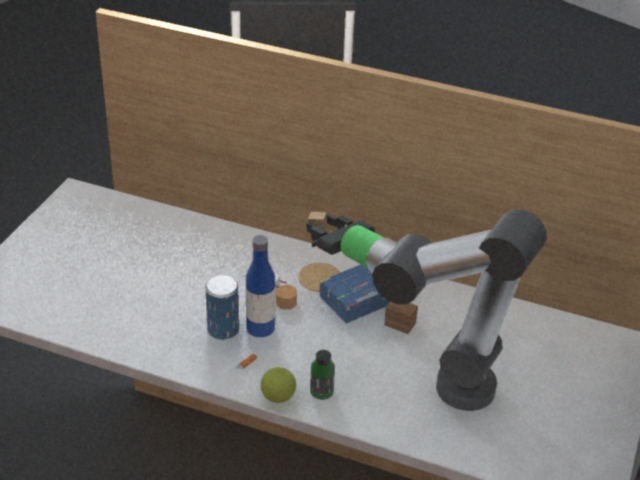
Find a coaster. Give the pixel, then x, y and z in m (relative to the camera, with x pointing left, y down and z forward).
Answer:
[315,275], at (0.010, 0.077, 2.408)

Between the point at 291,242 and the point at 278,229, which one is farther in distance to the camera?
the point at 278,229

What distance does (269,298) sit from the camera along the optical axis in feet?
7.209

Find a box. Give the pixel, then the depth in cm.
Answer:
(352,293), 230.2 cm

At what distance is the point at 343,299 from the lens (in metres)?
2.286

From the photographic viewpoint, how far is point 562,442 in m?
2.057

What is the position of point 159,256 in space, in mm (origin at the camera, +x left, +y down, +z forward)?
(356, 37, 2449)

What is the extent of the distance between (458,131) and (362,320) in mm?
480

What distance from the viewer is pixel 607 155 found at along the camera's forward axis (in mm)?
2334

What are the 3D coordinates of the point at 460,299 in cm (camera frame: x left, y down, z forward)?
(-30.1, 12.8, 236.6)

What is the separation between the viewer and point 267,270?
2.165 m

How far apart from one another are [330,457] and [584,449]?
1289mm

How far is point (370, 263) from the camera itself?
197.1 cm

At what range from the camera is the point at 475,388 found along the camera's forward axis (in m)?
2.107

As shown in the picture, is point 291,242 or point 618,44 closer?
point 291,242

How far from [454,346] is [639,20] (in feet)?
12.494

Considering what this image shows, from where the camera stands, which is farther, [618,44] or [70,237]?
[618,44]

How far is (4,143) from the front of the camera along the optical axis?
4458 millimetres

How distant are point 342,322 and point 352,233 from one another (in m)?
0.334
